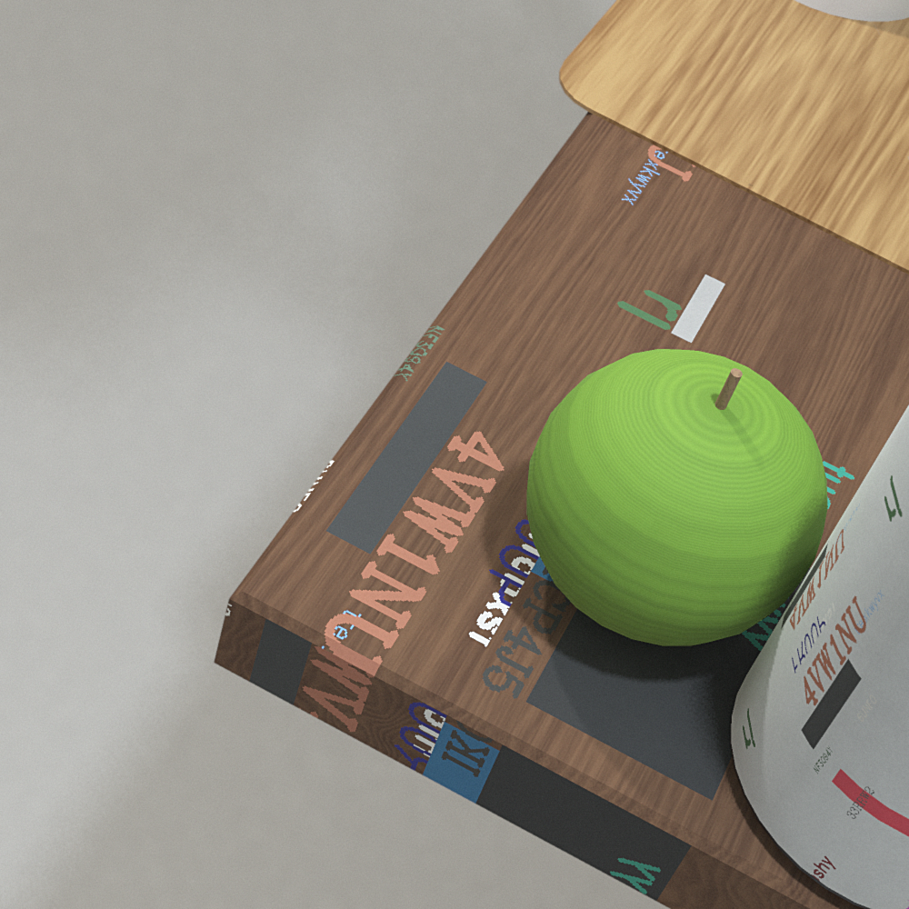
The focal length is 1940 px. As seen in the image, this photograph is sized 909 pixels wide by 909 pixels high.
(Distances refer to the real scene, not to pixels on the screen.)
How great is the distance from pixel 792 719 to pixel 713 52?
0.881 ft

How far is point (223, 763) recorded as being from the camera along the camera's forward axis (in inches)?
47.19

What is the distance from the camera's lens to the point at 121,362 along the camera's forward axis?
139.5cm

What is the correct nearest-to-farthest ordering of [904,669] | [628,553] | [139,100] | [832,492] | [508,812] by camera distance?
[904,669] → [628,553] → [508,812] → [832,492] → [139,100]

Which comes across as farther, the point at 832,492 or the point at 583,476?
the point at 832,492

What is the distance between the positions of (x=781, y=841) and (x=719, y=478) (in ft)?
0.253

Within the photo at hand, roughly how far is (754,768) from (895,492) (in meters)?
0.082

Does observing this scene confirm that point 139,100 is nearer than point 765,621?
No

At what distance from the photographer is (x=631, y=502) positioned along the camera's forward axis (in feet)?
1.299

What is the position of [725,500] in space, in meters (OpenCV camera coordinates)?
(0.055, 0.009, 0.395)

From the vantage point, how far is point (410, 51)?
67.43 inches

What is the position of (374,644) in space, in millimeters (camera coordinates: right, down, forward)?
(-17, 41, 419)

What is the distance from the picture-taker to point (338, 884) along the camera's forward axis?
1.162 meters

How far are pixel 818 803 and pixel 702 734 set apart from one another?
41mm

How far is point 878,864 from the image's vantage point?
15.26 inches

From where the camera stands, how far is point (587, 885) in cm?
120.1

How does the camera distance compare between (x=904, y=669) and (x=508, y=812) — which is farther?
(x=508, y=812)

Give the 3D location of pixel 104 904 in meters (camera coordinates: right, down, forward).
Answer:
(-0.203, 0.261, 1.119)

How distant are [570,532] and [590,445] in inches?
0.74

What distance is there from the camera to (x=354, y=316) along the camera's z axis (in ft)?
4.855

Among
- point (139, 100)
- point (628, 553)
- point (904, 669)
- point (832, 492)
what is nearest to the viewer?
point (904, 669)

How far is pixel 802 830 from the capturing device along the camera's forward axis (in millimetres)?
396

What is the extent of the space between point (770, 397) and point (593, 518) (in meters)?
0.048
